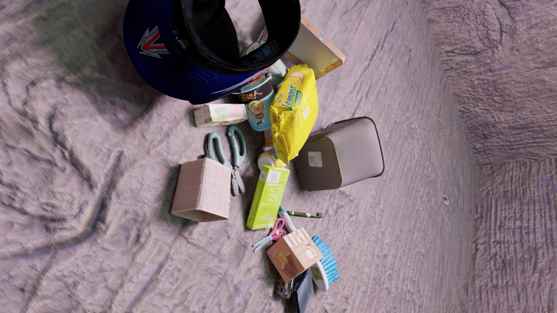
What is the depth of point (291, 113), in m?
0.978
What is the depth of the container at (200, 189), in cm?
81.5
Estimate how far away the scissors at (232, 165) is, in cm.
93.0
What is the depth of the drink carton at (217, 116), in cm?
90.9
